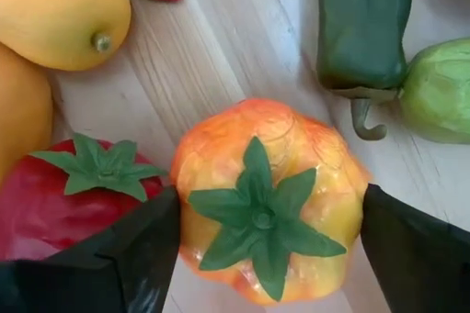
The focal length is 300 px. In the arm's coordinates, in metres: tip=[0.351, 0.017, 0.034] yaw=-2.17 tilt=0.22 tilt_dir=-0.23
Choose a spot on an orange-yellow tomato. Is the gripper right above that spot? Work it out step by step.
Orange-yellow tomato: at (265, 198)
Spot straight below the gripper: (271, 200)
Offset right in the picture ~ -0.002 m
Offset up in the picture ~ 0.007 m
Picture right, in the arm's axes = (cos(yaw), sin(yaw)) = (cos(-2.17), sin(-2.17)) = (-0.564, -0.826)
Picture up, in the arm's axes = (-sin(yaw), cos(yaw)) = (0.826, -0.564)
Move = offset right * picture right + offset up * picture up = -0.002 * (-0.564, -0.826) + 0.007 * (0.826, -0.564) = (0.007, -0.002) m
Goal = tip + move = (0.351, 0.017) + (0.007, -0.002) = (0.358, 0.015) m
Length of the move = sqrt(0.007**2 + (-0.002)**2) = 0.007 m
Lined up (within 0.02 m)? 0.007 < 0.02, so yes
